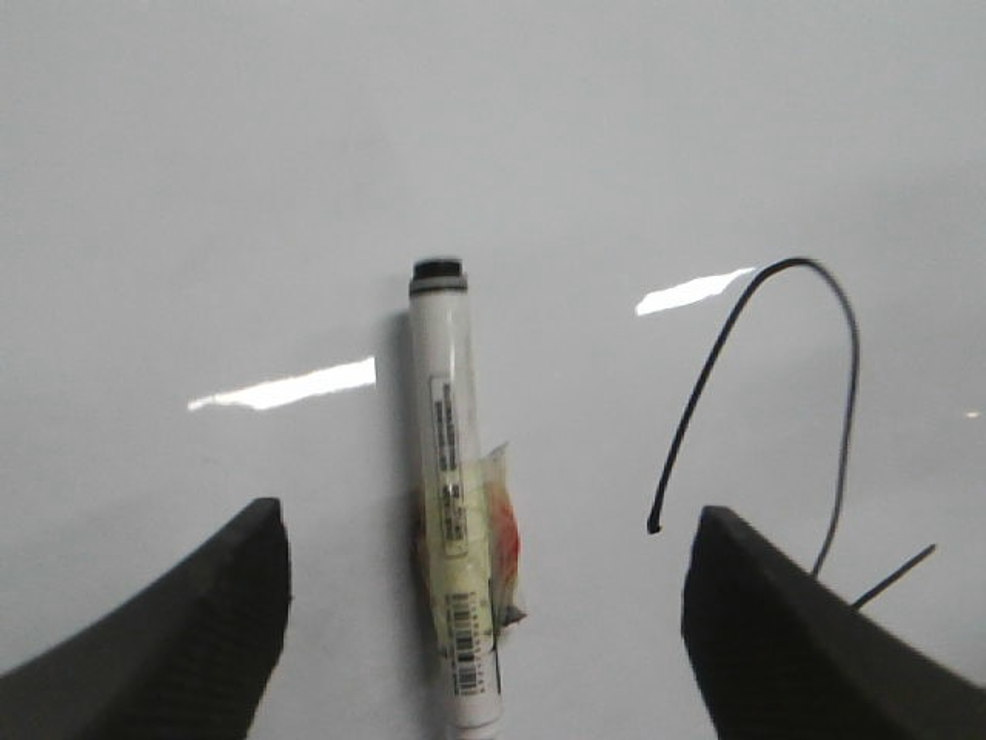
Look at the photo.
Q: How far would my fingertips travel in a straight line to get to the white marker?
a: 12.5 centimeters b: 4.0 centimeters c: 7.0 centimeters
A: c
